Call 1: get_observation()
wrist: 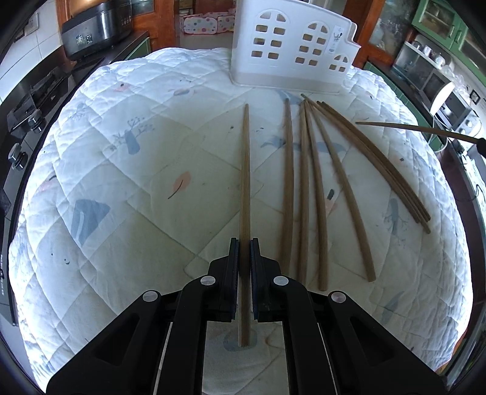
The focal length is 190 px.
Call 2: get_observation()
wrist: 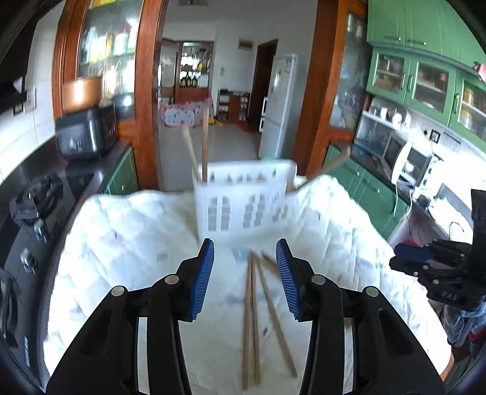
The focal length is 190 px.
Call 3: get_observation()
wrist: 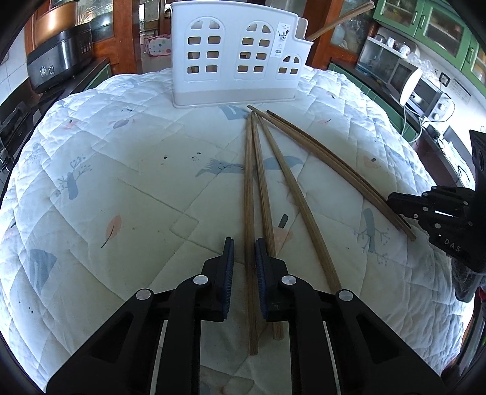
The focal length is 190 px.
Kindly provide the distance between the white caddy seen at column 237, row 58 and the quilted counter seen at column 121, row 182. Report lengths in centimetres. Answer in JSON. {"value_cm": 18.8}
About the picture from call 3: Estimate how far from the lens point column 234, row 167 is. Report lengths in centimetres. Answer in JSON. {"value_cm": 16.8}
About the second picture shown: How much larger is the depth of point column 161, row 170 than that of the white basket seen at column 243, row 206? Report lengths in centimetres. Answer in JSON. {"value_cm": 92.8}
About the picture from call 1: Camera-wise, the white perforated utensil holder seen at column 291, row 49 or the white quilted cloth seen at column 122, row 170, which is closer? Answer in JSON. {"value": "white quilted cloth"}
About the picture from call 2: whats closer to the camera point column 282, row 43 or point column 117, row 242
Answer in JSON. {"value": "point column 117, row 242"}
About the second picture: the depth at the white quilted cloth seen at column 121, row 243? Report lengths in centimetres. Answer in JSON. {"value_cm": 31.3}
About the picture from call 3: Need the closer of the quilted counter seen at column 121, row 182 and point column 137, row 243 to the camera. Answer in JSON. {"value": "point column 137, row 243"}
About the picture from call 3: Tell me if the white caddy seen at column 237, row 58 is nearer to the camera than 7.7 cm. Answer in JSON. {"value": false}
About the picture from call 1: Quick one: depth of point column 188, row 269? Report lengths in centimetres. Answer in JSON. {"value_cm": 12.1}
